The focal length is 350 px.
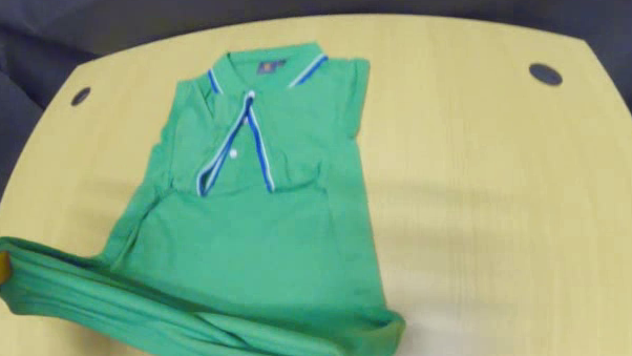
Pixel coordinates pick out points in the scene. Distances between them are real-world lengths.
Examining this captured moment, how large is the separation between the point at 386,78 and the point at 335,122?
110 millimetres

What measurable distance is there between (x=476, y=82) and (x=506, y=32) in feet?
0.621

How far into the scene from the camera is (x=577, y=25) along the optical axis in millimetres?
412

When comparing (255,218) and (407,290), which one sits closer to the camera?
(407,290)

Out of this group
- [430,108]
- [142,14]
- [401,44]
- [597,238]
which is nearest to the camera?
[597,238]

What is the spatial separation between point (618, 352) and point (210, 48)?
0.749m

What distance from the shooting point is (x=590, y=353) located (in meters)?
0.195

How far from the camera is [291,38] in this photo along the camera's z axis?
1.688 feet

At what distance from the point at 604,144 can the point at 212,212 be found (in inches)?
19.12

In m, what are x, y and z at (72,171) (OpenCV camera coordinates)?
(-0.390, -0.027, 0.440)

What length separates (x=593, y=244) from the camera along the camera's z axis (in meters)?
0.254

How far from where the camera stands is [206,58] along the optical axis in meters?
0.526

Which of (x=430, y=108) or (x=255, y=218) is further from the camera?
(x=430, y=108)

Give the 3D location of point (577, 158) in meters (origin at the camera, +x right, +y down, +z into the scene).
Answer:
(0.305, -0.039, 0.312)

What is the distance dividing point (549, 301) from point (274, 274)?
26.1 centimetres

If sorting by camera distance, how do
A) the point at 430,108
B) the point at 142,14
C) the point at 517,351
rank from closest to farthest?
1. the point at 517,351
2. the point at 430,108
3. the point at 142,14

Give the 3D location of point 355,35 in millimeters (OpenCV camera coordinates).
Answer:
(56, -260, 493)

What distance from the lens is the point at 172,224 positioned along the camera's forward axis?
1.128 ft

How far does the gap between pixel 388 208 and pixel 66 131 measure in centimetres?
59.7

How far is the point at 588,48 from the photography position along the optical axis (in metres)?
0.423

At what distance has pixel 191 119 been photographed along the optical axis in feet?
1.403

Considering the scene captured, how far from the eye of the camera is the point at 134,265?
323mm

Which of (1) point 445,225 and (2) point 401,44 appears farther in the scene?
(2) point 401,44
